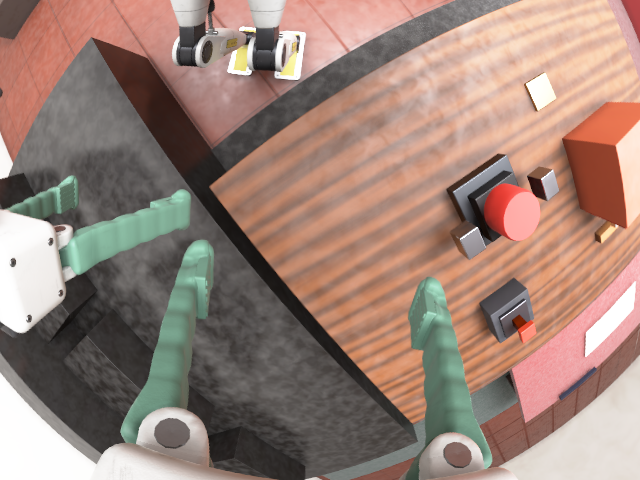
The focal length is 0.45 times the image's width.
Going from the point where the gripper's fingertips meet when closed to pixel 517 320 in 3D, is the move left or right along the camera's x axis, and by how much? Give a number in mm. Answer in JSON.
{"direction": "right", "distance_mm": 406}

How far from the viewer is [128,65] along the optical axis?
80.5 cm

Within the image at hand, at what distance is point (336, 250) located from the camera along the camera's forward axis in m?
0.506

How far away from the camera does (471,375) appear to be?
629mm

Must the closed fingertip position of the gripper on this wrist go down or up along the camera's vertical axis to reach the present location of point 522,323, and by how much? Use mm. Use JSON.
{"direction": "down", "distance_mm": 141}

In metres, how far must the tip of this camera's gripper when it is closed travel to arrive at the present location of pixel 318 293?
0.367

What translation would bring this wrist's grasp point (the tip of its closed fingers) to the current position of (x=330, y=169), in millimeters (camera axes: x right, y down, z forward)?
(20, -140, 284)

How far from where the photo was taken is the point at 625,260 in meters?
0.531

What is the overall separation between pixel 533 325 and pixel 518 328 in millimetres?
35

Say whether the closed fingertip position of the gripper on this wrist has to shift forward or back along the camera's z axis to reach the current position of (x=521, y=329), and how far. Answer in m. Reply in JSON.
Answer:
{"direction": "forward", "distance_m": 0.276}

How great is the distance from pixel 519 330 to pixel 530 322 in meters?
0.028

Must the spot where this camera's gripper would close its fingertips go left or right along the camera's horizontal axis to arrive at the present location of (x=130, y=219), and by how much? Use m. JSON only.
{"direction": "left", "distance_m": 0.122}

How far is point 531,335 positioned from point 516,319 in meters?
0.049

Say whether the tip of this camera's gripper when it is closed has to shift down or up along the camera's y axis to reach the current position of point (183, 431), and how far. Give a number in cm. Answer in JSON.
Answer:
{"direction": "down", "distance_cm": 2.1}

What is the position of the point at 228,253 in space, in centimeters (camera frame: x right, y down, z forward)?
(-29.2, 4.3, 89.4)

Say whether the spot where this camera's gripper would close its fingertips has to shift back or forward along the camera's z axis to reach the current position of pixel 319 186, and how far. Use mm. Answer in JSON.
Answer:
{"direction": "forward", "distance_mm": 293}

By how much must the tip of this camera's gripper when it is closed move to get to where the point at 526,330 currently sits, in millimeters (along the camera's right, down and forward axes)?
(403, 149, 269)

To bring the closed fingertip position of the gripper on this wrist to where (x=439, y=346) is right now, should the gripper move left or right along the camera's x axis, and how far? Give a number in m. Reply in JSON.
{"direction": "right", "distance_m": 0.056}

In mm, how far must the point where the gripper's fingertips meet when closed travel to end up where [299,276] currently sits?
352

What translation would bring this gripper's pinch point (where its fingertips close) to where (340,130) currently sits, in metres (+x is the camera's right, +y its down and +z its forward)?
(0.035, -0.200, 0.263)
